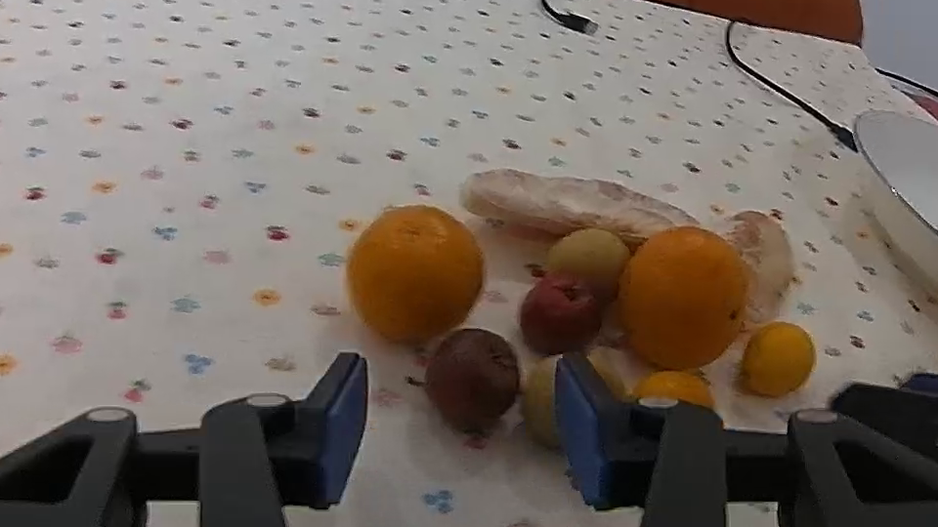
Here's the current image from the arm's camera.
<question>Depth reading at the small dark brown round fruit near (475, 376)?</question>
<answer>Roughly 7 inches</answer>
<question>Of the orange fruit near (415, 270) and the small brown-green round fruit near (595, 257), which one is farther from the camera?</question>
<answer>The small brown-green round fruit</answer>
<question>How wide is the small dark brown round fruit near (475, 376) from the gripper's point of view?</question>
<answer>Roughly 1 inch</answer>
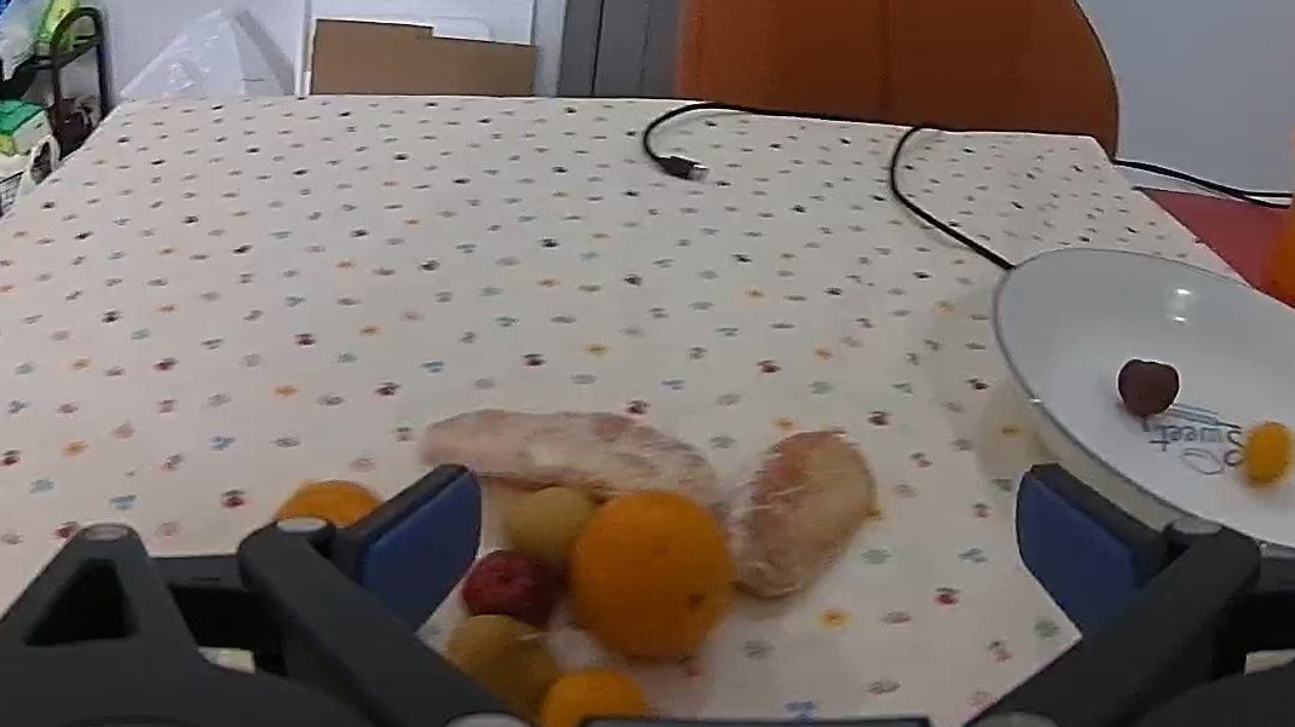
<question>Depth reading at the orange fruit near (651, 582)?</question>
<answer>Roughly 8 inches</answer>
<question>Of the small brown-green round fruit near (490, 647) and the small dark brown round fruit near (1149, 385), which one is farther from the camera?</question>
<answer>The small dark brown round fruit</answer>
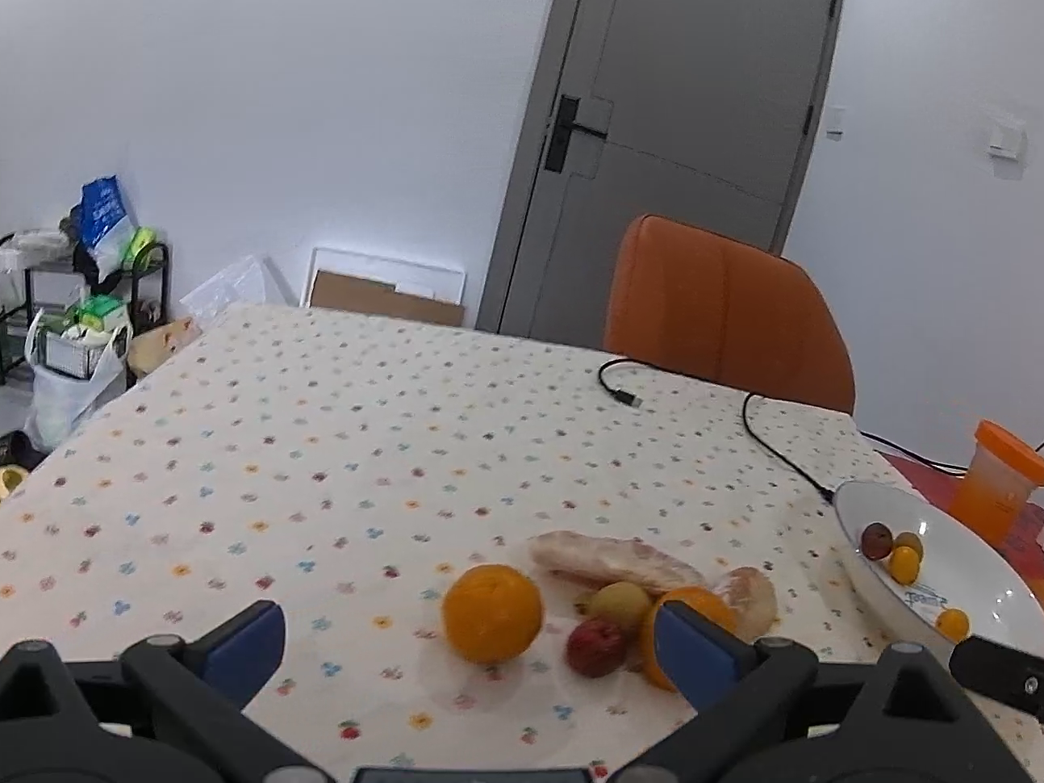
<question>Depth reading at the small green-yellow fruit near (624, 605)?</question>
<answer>Roughly 10 inches</answer>
